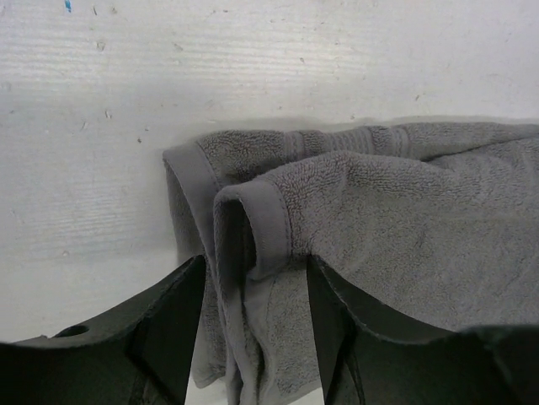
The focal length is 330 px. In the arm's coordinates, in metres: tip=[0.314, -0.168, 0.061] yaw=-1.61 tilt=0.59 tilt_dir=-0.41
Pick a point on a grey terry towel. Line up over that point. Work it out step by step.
Grey terry towel: at (424, 213)
Where the gripper would land: (256, 259)
Gap right in the picture ≈ 0.102 m
Gap up in the picture ≈ 0.009 m
Picture right, in the arm's axes = (cos(yaw), sin(yaw)) = (cos(-1.61), sin(-1.61)) = (-0.039, -0.999)
Picture up, in the arm's axes = (-sin(yaw), cos(yaw)) = (0.999, -0.039)
Move = gap right × picture right + gap up × picture up = 0.102 × (-0.039, -0.999) + 0.009 × (0.999, -0.039) = (0.005, -0.102) m
New position = tip + move = (0.314, -0.168) + (0.005, -0.102) = (0.319, -0.270) m
Distance to move = √(0.005² + (-0.102)²) = 0.102 m
Lined up already (within 0.02 m)? 0.102 ≥ 0.02, so no
